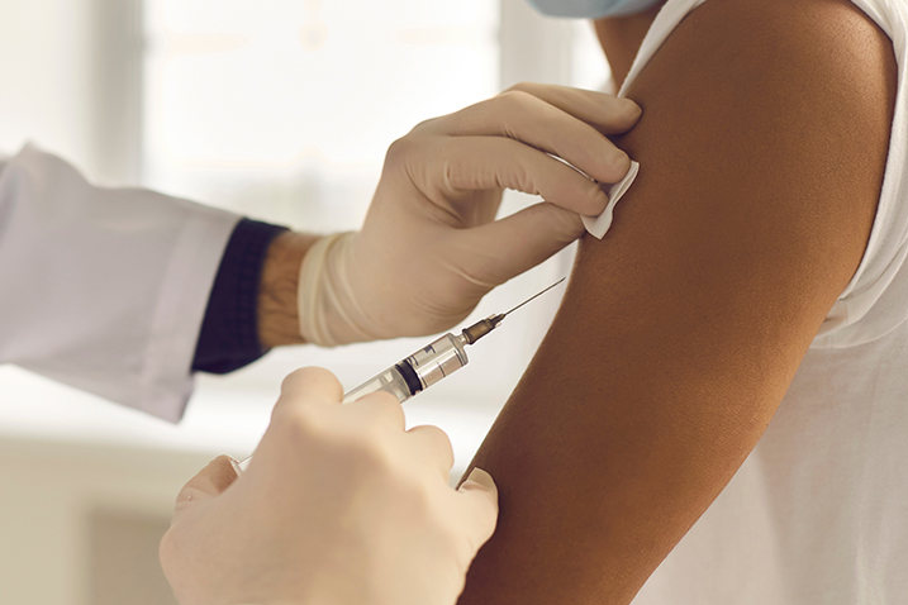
the syringe located at (x=427, y=363) physical width	0.5 in.
the syringe located at (x=427, y=363) long side	5.2 in.
the white latex glove located at (x=460, y=210) or the glove cuff located at (x=329, y=295) farther away	The glove cuff.
distance camera to the syringe located at (x=427, y=363)	13.8 in.
